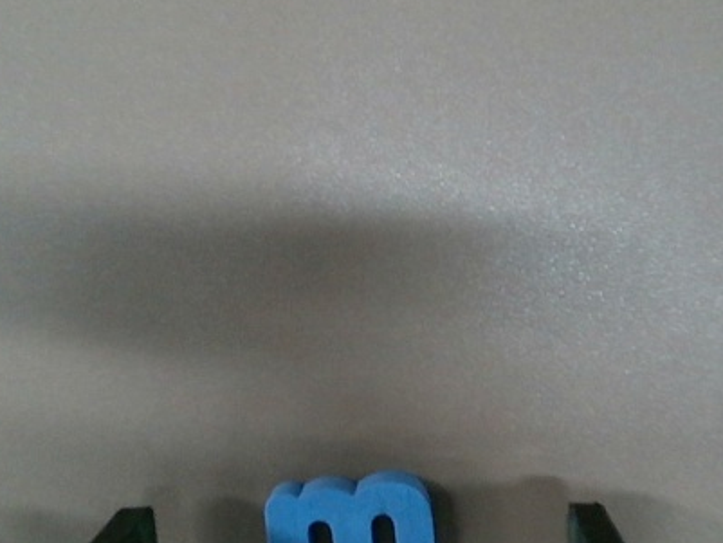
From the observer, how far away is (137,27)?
15.8cm

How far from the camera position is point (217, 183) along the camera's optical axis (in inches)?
6.20

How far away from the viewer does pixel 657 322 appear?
152 mm

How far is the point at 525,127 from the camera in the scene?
153 mm

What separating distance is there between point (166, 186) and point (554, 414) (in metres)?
0.100

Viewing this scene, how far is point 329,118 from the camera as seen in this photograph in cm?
15.6

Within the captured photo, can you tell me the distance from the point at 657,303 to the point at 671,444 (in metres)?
0.032

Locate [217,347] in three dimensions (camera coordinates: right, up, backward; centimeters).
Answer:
(-3.2, -1.7, -15.8)

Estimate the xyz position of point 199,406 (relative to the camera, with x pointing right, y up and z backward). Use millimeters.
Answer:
(-36, -30, -159)

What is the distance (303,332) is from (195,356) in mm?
25

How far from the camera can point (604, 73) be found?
152 mm

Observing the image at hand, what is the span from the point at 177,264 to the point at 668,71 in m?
0.118

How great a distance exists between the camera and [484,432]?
0.509ft

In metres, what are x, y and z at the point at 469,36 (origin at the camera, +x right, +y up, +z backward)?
(0.024, 0.052, -0.153)

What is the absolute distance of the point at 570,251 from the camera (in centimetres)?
15.3

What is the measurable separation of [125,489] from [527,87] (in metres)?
0.127

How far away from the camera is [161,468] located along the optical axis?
0.160 meters

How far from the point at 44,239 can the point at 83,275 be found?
1.2 centimetres
